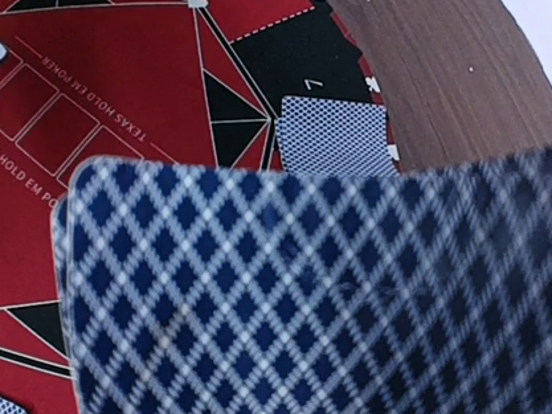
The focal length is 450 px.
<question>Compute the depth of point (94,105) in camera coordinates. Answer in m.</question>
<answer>Looks like 0.270 meters.</answer>
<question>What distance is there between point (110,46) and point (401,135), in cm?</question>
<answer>About 23.0 centimeters apart.</answer>
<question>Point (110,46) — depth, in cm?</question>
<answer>Looks like 28.3 centimeters.</answer>
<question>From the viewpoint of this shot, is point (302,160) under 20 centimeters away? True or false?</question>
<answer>False</answer>
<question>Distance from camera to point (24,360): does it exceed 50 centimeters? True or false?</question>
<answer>False</answer>
